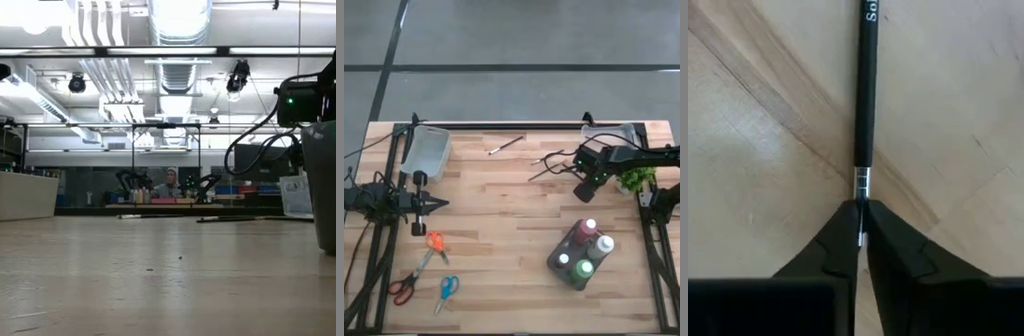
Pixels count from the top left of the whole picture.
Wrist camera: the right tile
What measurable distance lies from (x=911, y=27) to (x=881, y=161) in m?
0.05

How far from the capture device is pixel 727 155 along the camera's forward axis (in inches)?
4.17

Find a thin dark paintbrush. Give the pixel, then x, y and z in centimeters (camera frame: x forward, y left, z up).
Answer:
(864, 103), at (10.1, -0.3, 2.1)

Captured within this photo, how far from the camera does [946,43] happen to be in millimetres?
105

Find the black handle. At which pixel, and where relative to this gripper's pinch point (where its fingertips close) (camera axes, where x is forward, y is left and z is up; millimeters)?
(866, 84), offset (-10, 1, 46)

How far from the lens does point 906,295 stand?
0.06m

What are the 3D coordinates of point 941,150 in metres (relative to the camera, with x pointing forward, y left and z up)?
(0.112, -0.031, 0.006)

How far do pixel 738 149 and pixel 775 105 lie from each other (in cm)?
2.1

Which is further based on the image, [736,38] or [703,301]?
[736,38]

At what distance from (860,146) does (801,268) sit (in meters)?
0.05

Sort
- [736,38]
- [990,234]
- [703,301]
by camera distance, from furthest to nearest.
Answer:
1. [990,234]
2. [736,38]
3. [703,301]

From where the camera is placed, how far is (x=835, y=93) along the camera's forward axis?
10.4 centimetres

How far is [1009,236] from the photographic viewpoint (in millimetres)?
120

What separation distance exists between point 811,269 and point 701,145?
0.229 ft

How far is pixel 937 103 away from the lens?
108mm

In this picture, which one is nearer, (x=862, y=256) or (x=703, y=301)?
(x=703, y=301)

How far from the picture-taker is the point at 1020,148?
113mm

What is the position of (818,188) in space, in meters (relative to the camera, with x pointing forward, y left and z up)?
(0.110, 0.013, -0.007)

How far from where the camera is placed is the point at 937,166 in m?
0.11
